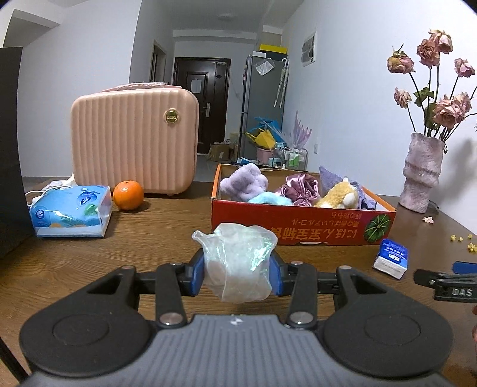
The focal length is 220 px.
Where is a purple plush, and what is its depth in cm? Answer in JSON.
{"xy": [247, 182], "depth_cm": 33.1}
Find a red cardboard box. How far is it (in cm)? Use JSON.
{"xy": [295, 225], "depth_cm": 32.2}
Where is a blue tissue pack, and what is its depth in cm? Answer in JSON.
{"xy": [77, 211], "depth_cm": 27.5}
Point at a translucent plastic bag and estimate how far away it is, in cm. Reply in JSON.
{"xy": [237, 251], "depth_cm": 13.0}
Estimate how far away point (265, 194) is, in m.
0.312
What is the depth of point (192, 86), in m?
4.166
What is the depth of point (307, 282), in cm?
8.4
